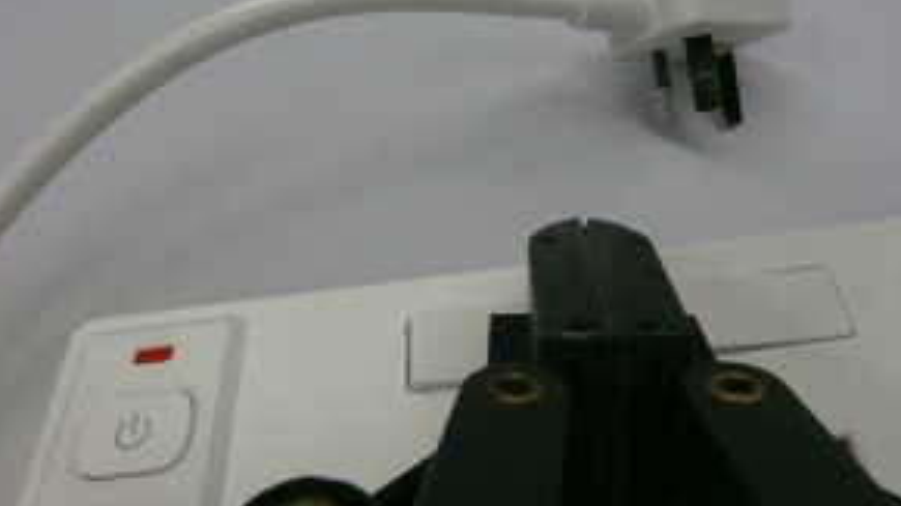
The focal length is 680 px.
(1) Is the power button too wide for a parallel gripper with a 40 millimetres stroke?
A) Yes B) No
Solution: B) No
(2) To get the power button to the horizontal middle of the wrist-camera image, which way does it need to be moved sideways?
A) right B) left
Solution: A) right
